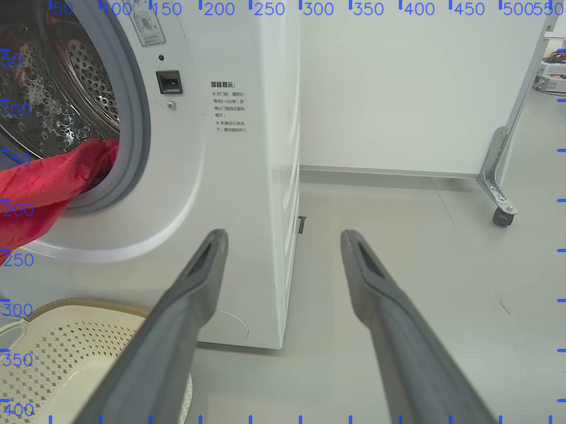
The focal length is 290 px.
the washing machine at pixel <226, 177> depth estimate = 0.306 m
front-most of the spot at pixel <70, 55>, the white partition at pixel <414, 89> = the spot at pixel <70, 55>
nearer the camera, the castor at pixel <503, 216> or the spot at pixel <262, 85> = the spot at pixel <262, 85>
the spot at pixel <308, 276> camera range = 0.684 m
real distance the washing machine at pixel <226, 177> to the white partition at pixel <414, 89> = 0.715 m
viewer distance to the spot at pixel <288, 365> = 0.499 m
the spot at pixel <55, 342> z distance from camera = 0.444 m
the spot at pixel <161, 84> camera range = 0.278 m
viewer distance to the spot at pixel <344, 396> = 0.455 m
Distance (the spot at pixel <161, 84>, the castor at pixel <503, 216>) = 0.900 m
